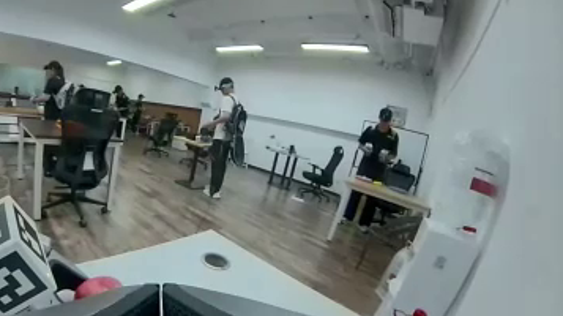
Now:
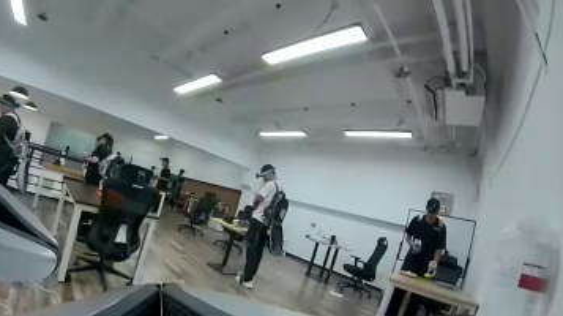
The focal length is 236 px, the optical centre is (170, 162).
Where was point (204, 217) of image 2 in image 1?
[167, 138]
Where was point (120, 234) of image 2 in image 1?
[87, 162]
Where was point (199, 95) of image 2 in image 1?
[150, 12]
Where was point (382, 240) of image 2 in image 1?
[338, 149]
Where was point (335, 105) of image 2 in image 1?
[292, 18]
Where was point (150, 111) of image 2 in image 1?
[99, 35]
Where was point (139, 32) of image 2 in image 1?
out of view
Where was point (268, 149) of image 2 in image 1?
[226, 63]
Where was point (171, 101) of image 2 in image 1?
[120, 23]
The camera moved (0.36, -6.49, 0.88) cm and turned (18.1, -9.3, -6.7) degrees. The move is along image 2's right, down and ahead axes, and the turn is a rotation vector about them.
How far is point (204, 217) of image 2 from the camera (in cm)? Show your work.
Match in image 1: (167, 138)
Lens distortion: small
With the camera's turn undone = (167, 138) rotated by (-18.1, 9.3, 6.7) degrees = (205, 216)
Parallax in x = 205 - 204 = 1 px, too small to triangulate
Depth: about 540.2 cm
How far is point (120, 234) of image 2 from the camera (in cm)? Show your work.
Match in image 1: (87, 162)
Lens distortion: small
With the camera's turn undone = (87, 162) rotated by (-18.1, 9.3, 6.7) degrees = (122, 230)
Parallax in y = 230 - 234 = -4 px, too small to triangulate
Depth: about 206.4 cm
